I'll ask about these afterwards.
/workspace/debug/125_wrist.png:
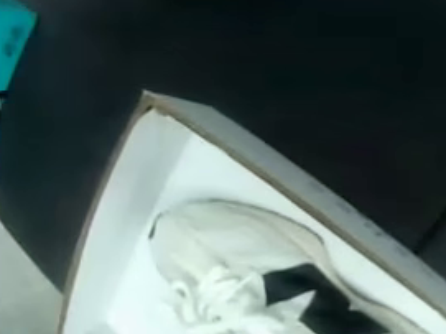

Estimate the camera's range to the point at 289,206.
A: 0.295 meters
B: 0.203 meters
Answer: A
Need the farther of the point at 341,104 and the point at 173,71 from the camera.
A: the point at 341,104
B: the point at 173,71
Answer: B
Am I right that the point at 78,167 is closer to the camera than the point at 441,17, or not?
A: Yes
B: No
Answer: B
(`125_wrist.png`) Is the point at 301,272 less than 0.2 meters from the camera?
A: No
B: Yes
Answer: A
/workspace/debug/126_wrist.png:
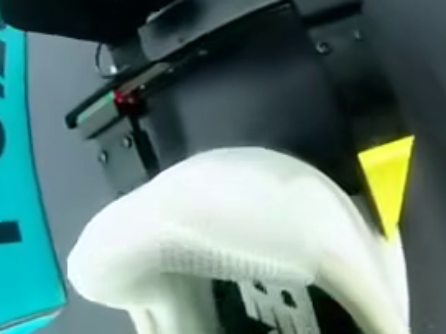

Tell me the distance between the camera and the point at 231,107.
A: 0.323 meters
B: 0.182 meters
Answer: B
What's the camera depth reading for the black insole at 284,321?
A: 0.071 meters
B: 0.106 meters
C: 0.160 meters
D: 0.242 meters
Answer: B
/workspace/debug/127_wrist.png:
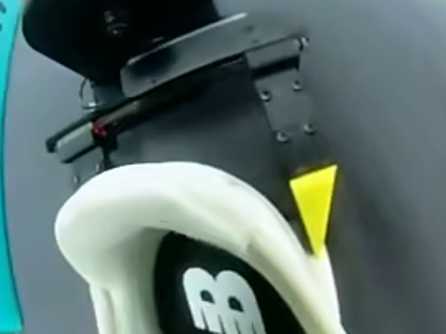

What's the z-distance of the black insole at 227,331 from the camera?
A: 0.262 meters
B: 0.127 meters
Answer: B
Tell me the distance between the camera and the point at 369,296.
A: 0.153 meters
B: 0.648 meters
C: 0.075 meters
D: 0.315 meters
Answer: A
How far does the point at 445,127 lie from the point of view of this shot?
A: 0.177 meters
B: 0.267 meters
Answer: A
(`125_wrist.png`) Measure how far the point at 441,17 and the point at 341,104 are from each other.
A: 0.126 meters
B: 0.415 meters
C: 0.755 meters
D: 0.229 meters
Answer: A
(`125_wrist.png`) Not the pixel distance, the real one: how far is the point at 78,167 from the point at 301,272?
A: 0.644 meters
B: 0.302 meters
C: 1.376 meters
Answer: B
